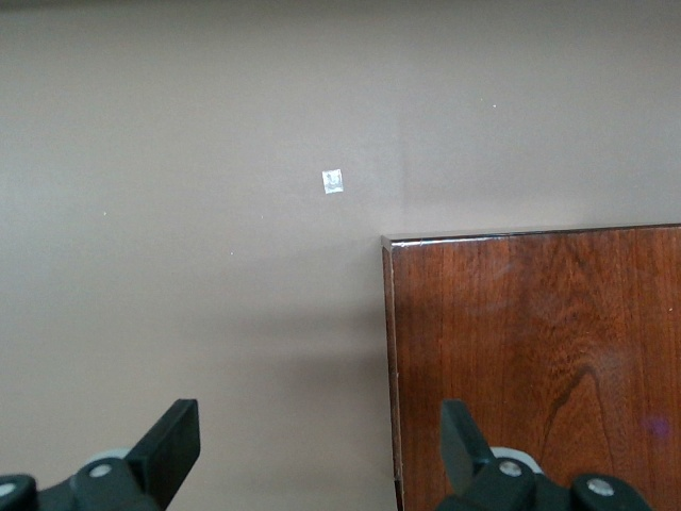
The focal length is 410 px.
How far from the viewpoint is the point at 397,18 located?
52.4 centimetres

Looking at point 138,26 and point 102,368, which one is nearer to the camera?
point 138,26

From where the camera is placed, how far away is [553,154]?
52.8 centimetres

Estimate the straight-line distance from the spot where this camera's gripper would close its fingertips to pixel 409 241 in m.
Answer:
0.20

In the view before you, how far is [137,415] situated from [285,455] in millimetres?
217

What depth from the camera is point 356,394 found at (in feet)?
1.85

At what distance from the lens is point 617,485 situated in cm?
9.4

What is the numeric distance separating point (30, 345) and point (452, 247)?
1.970ft

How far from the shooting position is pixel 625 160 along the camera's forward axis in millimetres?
525

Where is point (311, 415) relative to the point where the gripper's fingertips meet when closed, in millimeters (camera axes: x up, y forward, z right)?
(-152, 404, -35)

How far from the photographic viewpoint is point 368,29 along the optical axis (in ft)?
1.73

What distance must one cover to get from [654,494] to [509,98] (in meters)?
0.45

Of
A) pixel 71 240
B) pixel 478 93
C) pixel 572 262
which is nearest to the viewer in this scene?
pixel 572 262

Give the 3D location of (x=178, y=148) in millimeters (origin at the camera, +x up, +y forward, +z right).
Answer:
(149, 549, -221)

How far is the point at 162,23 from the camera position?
0.54m

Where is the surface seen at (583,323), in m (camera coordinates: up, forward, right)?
(-0.052, 0.336, 0.197)

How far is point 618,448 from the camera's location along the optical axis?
1.128ft

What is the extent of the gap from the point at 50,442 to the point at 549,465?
650 mm

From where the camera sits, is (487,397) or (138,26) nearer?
(487,397)

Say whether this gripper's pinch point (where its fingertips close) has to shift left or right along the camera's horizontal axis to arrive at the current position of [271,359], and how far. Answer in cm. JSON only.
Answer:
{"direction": "left", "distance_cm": 8.8}

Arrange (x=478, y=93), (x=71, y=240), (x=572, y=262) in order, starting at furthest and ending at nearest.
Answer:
(x=71, y=240), (x=478, y=93), (x=572, y=262)

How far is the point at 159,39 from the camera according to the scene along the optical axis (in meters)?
0.54

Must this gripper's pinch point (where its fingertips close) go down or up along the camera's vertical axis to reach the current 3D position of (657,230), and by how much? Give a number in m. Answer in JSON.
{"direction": "up", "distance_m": 0.086}

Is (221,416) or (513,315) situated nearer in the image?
(513,315)

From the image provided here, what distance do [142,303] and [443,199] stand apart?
0.43 metres

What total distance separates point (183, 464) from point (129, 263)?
0.49 metres

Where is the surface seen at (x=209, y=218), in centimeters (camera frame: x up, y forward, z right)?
(5.6, 55.4, -18.1)
